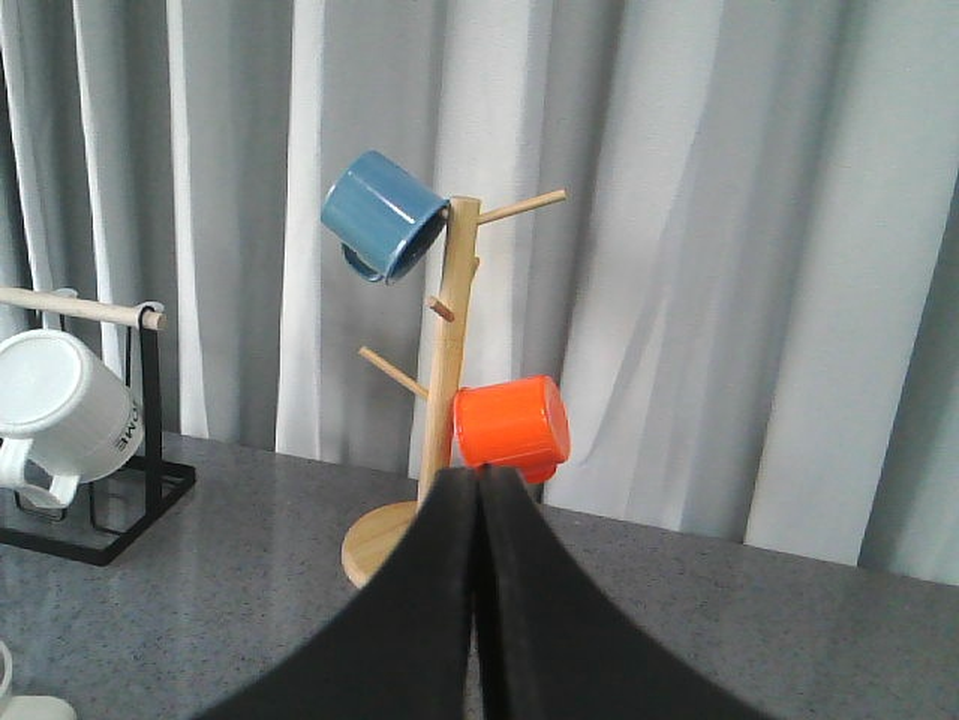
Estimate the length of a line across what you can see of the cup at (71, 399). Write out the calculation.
Real size: about 11.9 cm
Edge pixels: (71, 336), (71, 498)
Apparent size = 498 - 336 = 162 px
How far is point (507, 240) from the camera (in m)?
0.61
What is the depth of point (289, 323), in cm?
69.2
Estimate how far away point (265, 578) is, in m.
0.56
